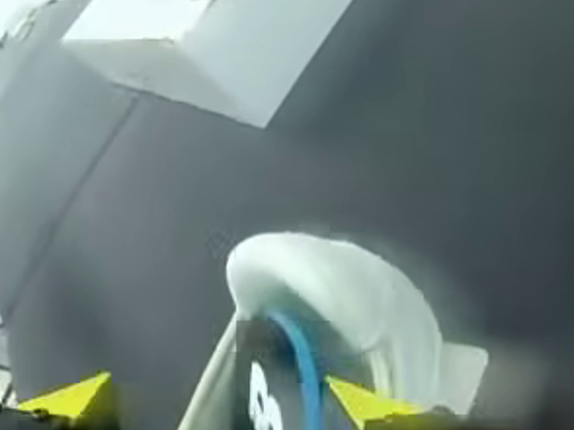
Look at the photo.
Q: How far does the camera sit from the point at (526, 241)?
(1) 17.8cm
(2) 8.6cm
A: (1)
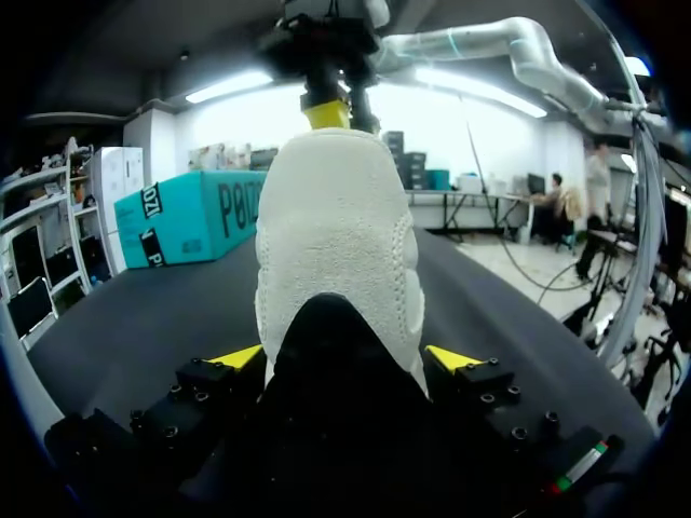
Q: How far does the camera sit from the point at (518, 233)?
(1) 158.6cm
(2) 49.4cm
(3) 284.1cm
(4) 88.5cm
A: (3)
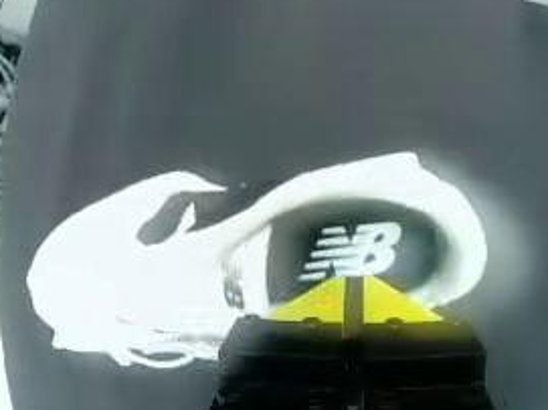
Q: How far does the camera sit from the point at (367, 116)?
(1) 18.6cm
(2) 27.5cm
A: (2)
